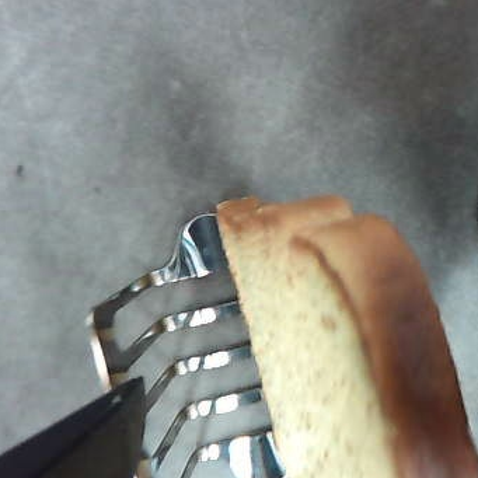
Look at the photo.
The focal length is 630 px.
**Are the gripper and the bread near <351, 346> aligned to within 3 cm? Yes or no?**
Yes.

